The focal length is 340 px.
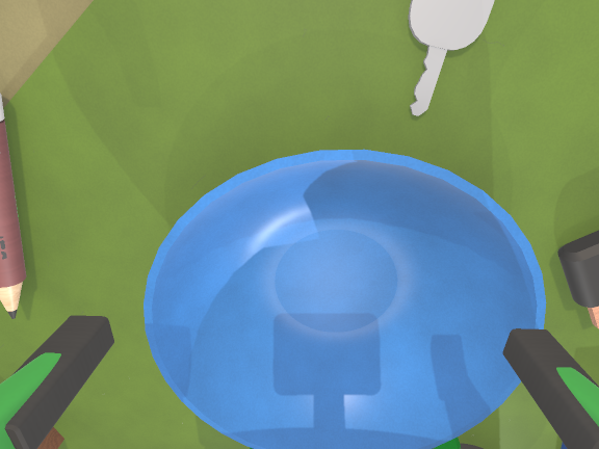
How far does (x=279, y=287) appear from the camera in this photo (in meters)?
0.164

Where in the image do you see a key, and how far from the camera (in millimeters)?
(446, 23), 116 millimeters

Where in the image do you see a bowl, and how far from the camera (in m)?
[342,307], 0.166 m

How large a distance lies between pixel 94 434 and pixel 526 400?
0.894 ft

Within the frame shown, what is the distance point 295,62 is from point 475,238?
9.4cm

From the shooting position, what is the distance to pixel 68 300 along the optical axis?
18.0 cm

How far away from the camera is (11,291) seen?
16.6cm

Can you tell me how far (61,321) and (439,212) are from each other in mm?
200

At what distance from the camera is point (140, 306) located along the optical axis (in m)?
0.179

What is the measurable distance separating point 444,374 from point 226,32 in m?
0.171

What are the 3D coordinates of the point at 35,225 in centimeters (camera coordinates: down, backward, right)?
(0.0, -16.2, -12.4)

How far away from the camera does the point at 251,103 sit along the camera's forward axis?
134mm

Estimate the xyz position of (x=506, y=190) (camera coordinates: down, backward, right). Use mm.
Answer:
(-15, -141, 90)

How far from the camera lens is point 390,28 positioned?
0.393 ft

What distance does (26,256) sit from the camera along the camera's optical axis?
0.557ft

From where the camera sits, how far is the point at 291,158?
0.097m
